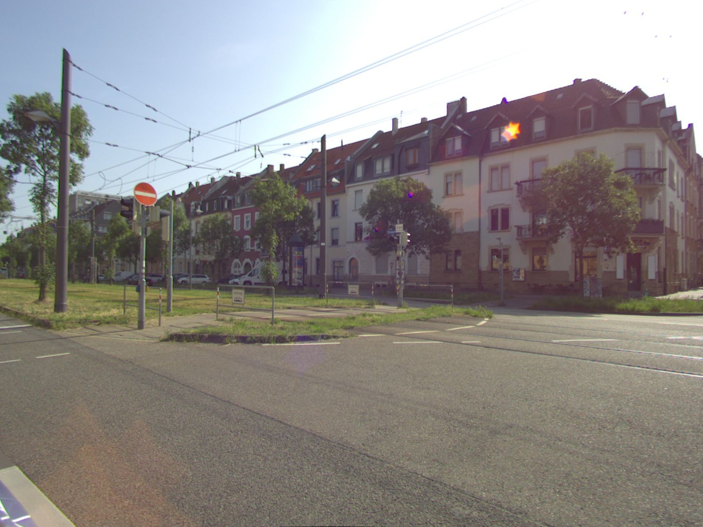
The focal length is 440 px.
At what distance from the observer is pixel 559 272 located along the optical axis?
34220mm

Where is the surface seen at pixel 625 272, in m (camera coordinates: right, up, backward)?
(19.34, -0.66, -31.85)

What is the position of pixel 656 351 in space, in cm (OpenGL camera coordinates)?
(521, -147, -774)

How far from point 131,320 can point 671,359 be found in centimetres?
1186

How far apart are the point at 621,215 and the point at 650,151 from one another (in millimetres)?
13074

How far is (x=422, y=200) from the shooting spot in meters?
31.0

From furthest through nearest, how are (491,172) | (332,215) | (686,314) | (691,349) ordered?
1. (332,215)
2. (491,172)
3. (686,314)
4. (691,349)

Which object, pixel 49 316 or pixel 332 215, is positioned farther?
pixel 332 215

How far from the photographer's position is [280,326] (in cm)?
1035

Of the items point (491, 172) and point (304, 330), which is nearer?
point (304, 330)

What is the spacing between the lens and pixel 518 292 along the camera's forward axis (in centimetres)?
3631

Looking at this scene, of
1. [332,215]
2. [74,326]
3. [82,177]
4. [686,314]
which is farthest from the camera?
[332,215]

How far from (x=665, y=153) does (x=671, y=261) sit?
823 cm

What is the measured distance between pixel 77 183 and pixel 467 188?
3072 centimetres

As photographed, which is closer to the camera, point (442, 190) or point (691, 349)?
point (691, 349)

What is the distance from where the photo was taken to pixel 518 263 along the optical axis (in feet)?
119

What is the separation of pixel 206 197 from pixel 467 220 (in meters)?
51.5

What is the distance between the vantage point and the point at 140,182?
34.8 ft

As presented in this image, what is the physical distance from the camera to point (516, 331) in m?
10.3

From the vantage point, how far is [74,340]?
8.97 m

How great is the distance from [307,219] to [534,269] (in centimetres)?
2009

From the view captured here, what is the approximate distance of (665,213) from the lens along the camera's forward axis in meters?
34.2

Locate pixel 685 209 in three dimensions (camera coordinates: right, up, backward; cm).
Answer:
(3166, 497, -4294)
